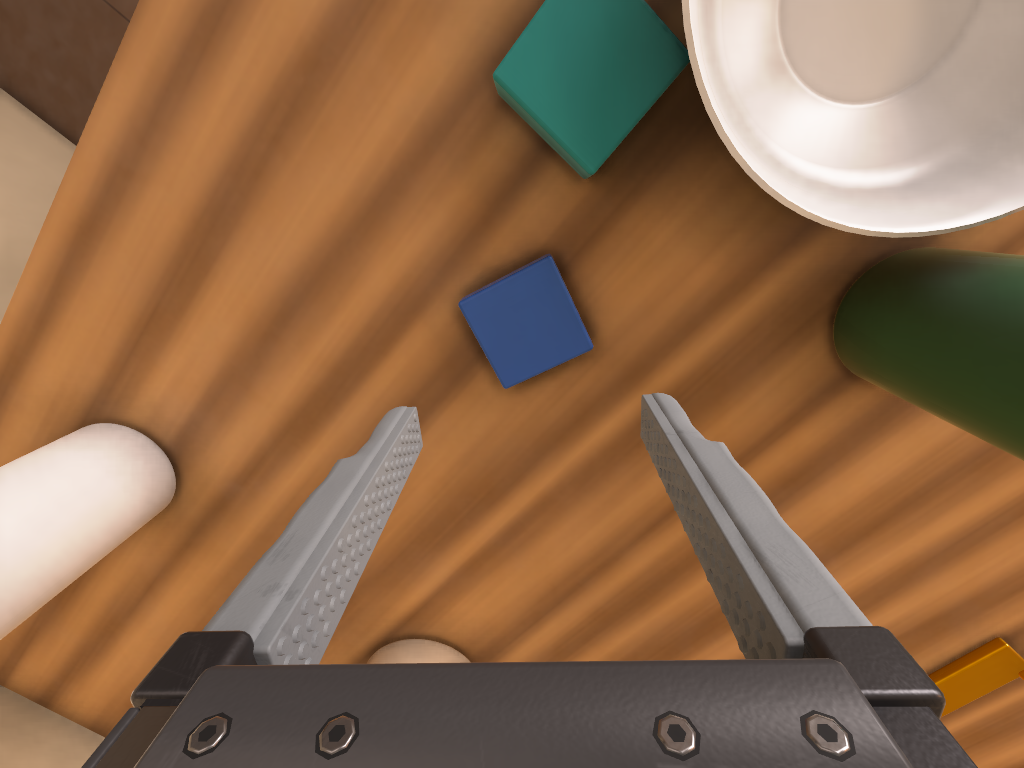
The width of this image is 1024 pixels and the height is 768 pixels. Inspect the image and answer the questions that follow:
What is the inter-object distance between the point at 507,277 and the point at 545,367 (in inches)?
2.03

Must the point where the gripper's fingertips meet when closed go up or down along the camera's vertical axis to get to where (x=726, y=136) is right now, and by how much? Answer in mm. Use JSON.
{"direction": "up", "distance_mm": 105}

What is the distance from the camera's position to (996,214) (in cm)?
17.2

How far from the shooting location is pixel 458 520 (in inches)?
11.88

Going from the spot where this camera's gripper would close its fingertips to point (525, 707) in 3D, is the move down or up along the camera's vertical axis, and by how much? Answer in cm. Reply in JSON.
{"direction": "down", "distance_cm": 2.3}

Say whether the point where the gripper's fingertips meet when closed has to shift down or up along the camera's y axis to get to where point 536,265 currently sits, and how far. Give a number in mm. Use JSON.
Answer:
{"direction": "up", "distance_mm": 73}

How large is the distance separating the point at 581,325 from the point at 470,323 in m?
0.058

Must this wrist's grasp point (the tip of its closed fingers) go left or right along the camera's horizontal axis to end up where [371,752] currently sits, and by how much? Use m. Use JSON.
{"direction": "left", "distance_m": 0.021}

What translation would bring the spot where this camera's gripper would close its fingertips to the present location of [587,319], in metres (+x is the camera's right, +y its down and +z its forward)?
(0.035, -0.049, 0.082)

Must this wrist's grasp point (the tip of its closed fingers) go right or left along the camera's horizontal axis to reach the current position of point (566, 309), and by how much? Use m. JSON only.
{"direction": "right", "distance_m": 0.022}

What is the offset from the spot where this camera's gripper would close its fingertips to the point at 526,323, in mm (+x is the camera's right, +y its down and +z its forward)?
(1, -45, 69)

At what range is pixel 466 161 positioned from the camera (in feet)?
0.738

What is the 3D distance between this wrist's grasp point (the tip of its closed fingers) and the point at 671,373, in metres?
0.126

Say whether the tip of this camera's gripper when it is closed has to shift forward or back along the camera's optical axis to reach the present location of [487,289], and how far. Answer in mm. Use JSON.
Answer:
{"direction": "forward", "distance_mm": 64}

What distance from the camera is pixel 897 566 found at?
0.298 meters

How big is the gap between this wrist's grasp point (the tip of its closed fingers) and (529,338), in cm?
8.1

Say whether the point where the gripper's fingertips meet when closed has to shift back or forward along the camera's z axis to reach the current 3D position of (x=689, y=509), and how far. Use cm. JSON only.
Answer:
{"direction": "back", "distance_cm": 5.5}

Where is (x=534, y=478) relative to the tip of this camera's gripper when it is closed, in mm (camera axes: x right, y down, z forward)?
(8, 46, 120)

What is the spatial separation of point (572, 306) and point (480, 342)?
2.03 inches

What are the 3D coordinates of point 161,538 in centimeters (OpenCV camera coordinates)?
(-24.6, 10.9, 31.9)
